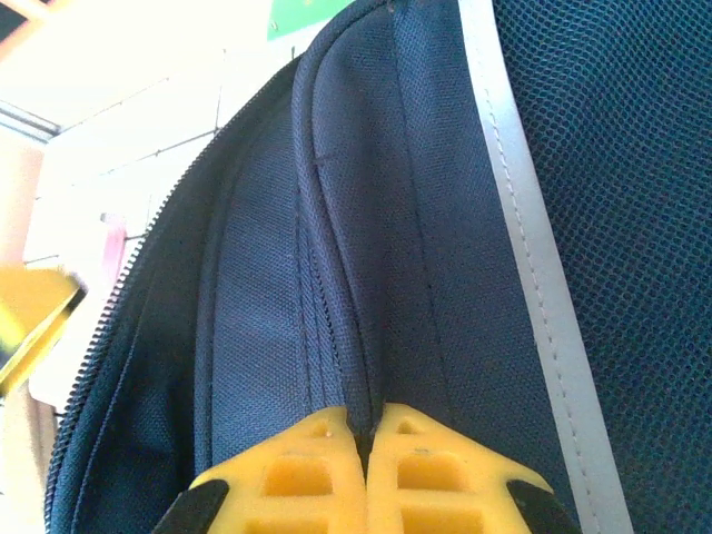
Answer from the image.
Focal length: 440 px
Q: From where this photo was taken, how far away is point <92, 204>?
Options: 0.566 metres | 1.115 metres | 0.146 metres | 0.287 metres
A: 0.566 metres
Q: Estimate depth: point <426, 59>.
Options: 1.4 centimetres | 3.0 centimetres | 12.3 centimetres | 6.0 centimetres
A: 12.3 centimetres
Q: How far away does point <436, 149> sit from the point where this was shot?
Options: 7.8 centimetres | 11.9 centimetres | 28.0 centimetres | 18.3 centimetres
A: 11.9 centimetres
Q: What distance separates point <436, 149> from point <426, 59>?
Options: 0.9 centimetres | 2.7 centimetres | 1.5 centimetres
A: 2.7 centimetres
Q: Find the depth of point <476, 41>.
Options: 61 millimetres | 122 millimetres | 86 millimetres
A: 122 millimetres
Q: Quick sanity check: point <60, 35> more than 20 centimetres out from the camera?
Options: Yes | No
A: Yes
